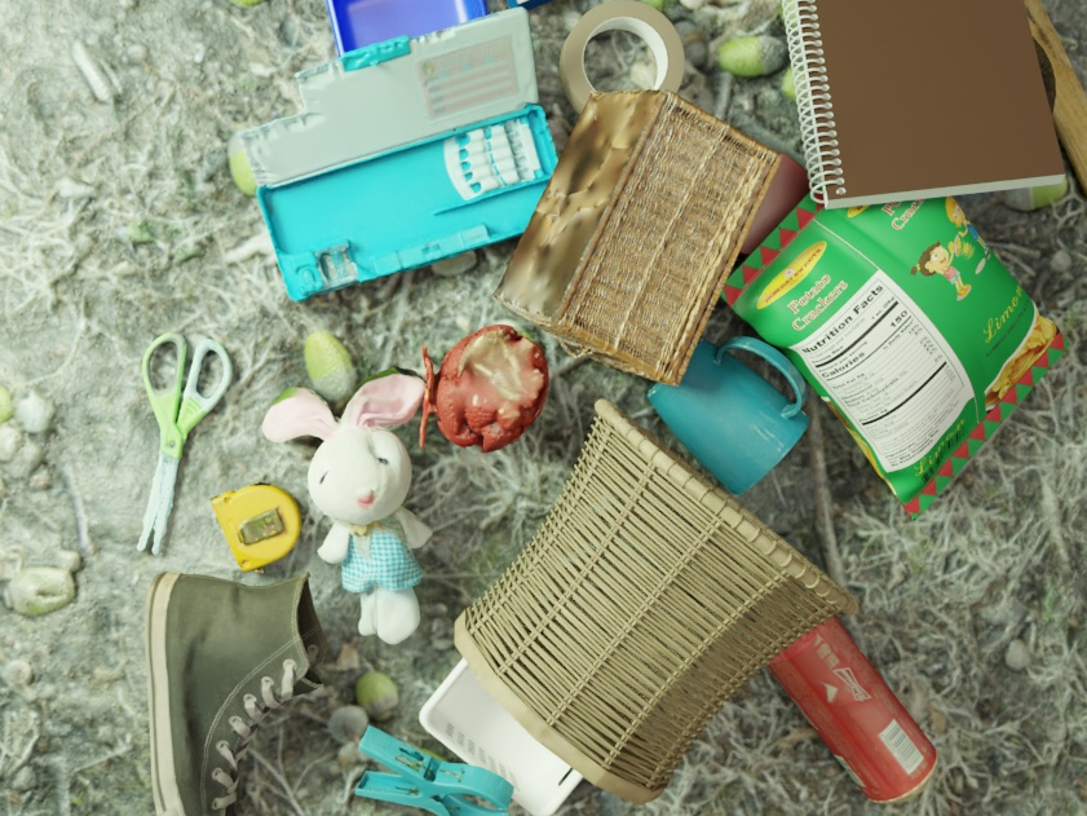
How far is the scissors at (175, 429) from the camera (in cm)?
90.9
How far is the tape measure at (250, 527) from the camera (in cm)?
90.7
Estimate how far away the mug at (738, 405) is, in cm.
90.0
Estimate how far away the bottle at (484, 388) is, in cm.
87.4
